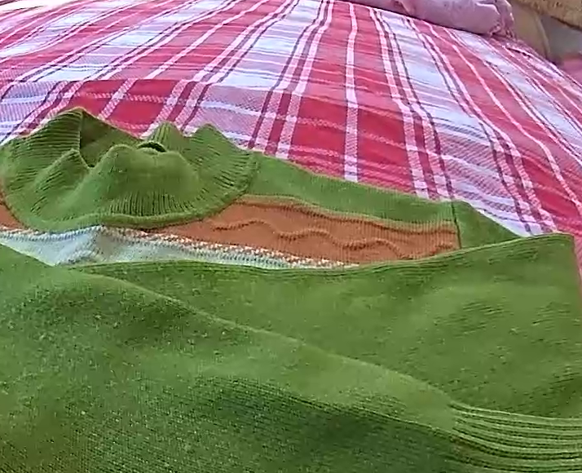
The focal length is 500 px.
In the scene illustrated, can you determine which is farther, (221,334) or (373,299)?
(373,299)

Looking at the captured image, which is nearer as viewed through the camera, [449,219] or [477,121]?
[449,219]

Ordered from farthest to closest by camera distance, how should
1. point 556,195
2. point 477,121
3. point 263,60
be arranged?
point 263,60, point 477,121, point 556,195

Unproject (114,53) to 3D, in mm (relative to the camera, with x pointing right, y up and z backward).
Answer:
(-171, 201, -479)

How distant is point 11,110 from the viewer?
33.0cm

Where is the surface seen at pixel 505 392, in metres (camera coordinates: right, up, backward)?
(0.069, -0.044, -0.142)

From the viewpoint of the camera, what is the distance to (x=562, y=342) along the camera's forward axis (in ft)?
0.524

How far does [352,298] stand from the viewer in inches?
6.89

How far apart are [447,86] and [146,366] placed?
18.97 inches

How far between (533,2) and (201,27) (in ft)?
4.104

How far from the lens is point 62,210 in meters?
0.206

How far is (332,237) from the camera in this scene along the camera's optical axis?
21.4 centimetres

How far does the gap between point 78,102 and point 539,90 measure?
24.04 inches

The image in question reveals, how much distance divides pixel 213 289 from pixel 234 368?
4.2cm

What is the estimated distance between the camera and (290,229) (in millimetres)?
215

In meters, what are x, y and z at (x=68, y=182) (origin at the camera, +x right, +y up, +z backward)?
(-0.105, 0.031, -0.226)

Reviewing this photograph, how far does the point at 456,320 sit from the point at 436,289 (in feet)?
0.059

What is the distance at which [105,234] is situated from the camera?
0.624 ft

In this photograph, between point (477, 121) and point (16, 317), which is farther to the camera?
point (477, 121)

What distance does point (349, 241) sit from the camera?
0.698 feet

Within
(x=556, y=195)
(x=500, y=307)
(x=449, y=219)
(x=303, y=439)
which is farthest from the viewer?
(x=556, y=195)

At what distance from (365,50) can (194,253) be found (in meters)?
0.466

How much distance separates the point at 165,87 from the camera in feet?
1.155
